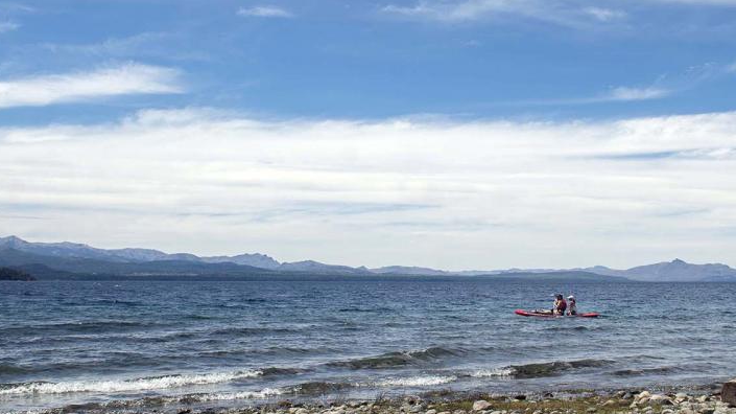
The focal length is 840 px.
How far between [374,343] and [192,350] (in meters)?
8.57

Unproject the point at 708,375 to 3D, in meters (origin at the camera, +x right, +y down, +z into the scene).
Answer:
(12.02, 5.97, 28.17)

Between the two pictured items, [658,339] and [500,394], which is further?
[658,339]

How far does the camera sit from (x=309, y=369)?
102ft

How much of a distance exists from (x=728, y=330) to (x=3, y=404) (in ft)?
131

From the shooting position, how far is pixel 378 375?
29.9 metres

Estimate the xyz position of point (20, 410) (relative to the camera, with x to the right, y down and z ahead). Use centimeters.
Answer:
(-941, 559, 2386)

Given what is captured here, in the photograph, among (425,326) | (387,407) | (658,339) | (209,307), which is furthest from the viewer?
(209,307)

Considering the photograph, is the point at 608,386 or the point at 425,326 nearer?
the point at 608,386

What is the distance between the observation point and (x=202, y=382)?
28605 millimetres

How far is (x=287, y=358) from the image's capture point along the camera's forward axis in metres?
35.2

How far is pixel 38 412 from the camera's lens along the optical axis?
23.1 meters

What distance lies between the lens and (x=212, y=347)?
39.1 meters

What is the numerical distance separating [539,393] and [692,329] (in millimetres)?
29497

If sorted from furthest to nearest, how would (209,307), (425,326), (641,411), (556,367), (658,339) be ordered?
(209,307) > (425,326) > (658,339) > (556,367) > (641,411)

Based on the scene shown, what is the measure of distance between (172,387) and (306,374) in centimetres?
469

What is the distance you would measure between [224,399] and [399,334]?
22492mm

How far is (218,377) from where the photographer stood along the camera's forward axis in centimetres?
2933

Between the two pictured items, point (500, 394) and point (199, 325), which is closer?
point (500, 394)

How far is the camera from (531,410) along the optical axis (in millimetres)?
19064

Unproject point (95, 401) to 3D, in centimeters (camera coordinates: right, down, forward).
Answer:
(-772, 560, 2475)

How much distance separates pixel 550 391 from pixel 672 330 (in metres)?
27.4

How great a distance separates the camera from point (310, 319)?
2407 inches
